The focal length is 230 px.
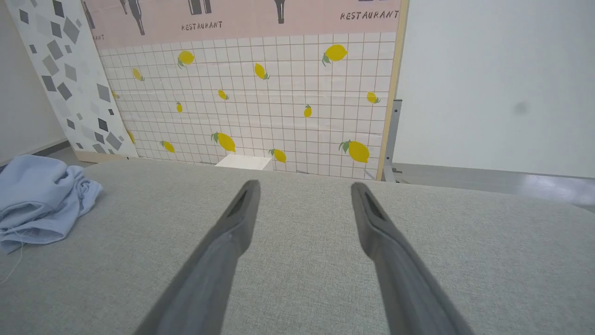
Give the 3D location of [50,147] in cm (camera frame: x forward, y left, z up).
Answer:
(159.2, 180.6, 14.1)

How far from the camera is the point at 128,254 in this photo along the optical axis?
0.271m

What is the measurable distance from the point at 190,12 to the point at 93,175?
0.676 m

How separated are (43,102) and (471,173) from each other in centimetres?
263.7

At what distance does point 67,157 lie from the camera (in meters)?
1.502

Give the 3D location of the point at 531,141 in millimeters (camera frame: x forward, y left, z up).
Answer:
(863, -922, 101)

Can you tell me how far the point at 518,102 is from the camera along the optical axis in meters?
0.815

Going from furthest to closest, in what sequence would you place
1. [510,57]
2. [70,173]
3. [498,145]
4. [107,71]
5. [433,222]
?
[107,71] > [498,145] > [510,57] > [70,173] > [433,222]

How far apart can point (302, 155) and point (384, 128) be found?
340 mm

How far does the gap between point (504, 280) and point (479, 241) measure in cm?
5.7

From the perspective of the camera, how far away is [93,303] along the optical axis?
0.217 meters

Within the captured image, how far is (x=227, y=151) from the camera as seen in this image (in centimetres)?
107.5

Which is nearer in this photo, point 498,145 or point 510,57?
point 510,57

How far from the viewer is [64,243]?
0.293 metres

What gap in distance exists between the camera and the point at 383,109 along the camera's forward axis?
31.45 inches

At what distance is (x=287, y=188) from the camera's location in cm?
39.7

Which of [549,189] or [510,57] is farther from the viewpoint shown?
[549,189]

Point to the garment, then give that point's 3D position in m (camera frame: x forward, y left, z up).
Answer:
(41, 195), at (0.304, 0.360, -0.040)
